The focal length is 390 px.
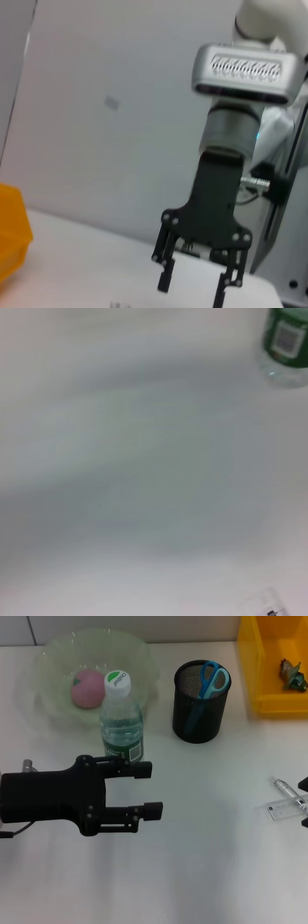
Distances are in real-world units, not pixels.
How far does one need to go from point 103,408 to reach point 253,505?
0.160 metres

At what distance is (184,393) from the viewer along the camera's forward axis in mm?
365

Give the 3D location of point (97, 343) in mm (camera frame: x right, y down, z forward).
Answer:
(-57, -121, 396)

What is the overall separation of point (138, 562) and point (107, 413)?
0.140m

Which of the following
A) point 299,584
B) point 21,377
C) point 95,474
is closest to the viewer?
point 299,584

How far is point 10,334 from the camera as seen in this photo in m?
0.406

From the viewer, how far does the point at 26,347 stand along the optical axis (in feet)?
1.304

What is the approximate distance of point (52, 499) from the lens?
0.325 m

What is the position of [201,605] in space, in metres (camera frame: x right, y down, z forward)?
(0.034, 0.104, 0.284)

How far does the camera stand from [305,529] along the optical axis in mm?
305

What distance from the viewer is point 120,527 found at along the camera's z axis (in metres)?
0.312

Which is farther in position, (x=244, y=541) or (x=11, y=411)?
(x=11, y=411)

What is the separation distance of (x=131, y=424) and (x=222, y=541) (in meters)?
0.131

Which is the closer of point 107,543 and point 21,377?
point 107,543

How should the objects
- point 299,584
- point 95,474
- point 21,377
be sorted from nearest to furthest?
point 299,584
point 95,474
point 21,377

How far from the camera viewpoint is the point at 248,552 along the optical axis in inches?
11.79

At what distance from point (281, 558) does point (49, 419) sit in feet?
0.758

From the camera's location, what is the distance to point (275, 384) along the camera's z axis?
1.193 ft

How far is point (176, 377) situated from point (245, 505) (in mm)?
140

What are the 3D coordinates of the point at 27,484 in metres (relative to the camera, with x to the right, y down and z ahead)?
(-0.108, 0.019, 0.332)

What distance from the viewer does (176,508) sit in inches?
12.48

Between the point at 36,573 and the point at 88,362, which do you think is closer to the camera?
the point at 36,573

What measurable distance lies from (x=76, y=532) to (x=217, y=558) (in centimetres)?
11.3
